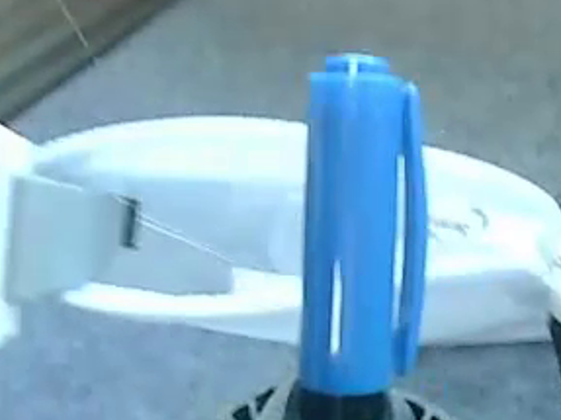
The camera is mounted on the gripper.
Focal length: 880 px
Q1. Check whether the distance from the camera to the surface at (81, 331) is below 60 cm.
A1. yes

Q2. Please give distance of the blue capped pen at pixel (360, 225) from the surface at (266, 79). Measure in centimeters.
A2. That's roughly 47.1 cm.

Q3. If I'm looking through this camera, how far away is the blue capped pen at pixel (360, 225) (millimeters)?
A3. Its depth is about 118 mm.

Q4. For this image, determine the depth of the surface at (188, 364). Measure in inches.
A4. I'd estimate 16.5 in.

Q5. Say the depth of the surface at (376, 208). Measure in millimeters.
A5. 118 mm from the camera.

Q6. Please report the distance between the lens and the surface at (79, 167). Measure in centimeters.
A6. 20.9 cm or so.

